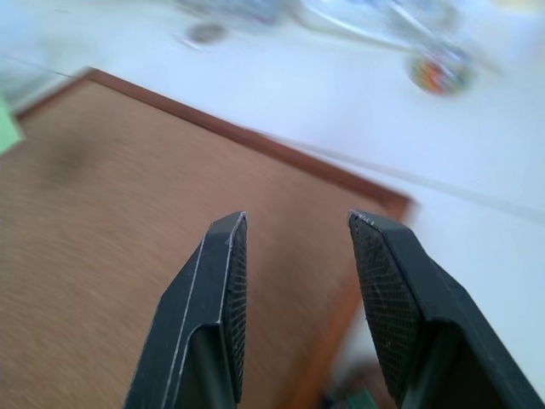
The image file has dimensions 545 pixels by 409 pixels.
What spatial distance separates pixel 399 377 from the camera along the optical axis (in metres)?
0.07

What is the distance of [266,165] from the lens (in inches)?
11.85

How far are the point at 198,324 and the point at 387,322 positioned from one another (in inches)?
1.57

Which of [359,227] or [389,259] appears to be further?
[359,227]

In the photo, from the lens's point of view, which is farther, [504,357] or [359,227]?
[359,227]

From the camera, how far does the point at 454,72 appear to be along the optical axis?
0.35 metres

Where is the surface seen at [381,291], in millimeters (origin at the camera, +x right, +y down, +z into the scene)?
(25, 19, 74)

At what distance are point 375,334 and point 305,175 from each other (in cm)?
21.8

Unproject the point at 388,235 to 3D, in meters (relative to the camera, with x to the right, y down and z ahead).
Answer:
(0.027, 0.007, 0.075)

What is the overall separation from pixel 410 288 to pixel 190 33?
519 millimetres

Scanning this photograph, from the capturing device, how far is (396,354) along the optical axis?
6.7 centimetres

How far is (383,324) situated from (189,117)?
0.32m

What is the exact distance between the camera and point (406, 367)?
6.3 cm

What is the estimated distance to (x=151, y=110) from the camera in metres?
0.36

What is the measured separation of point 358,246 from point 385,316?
0.02 m

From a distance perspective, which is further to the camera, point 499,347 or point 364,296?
point 364,296

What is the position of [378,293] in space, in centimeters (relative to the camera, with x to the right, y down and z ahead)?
(2.5, 2.1, 7.6)

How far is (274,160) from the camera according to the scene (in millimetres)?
304

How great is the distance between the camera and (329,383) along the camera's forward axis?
0.598ft

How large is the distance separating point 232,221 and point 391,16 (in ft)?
1.43

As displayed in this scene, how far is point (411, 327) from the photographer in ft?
0.20
